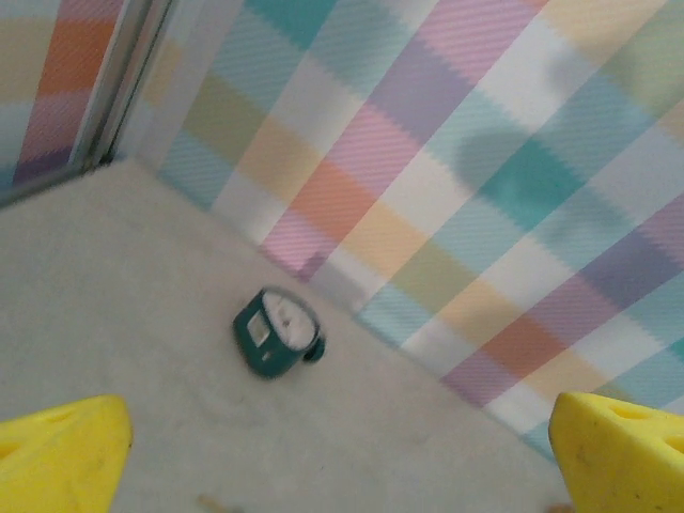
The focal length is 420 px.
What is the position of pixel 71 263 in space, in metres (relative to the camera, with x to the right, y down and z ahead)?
(-0.260, 0.005, 0.408)

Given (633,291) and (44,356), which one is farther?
(633,291)

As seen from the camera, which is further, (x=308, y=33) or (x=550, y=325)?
(x=550, y=325)

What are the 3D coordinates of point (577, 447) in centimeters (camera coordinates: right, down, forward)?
(4.9, 3.8, 8.3)

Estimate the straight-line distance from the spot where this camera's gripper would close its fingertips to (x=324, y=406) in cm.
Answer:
40.7

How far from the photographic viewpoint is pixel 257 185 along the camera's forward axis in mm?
569

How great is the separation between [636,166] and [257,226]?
0.474m

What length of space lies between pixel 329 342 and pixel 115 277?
27.0 centimetres

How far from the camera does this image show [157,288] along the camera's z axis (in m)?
0.450

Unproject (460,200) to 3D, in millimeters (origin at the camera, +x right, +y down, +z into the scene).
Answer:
(156, -73, 528)

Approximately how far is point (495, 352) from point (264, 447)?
38.2cm

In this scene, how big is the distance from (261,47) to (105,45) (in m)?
0.172

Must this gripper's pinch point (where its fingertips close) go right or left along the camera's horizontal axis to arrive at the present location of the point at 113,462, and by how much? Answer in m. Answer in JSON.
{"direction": "left", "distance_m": 0.047}

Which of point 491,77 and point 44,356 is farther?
point 491,77

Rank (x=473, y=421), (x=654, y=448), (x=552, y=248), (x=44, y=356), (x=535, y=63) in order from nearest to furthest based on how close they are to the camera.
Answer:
(x=654, y=448) < (x=44, y=356) < (x=535, y=63) < (x=552, y=248) < (x=473, y=421)

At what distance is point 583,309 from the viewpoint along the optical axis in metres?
0.567

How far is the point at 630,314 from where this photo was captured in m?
0.558

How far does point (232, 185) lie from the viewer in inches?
22.66

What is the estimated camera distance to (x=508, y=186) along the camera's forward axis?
0.509m

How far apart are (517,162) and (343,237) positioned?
238 mm

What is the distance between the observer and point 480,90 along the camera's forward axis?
464 mm

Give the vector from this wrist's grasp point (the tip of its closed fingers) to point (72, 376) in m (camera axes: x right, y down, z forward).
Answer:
(-0.215, 0.061, 0.245)

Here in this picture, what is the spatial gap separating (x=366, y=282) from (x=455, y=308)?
0.134 meters

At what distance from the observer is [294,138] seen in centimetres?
53.0

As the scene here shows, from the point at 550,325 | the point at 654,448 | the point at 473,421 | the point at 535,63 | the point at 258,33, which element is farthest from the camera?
the point at 473,421

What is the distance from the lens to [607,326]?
572 mm

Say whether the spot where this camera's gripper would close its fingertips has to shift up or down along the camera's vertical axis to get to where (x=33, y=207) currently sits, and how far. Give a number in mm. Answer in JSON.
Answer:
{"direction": "up", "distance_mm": 86}
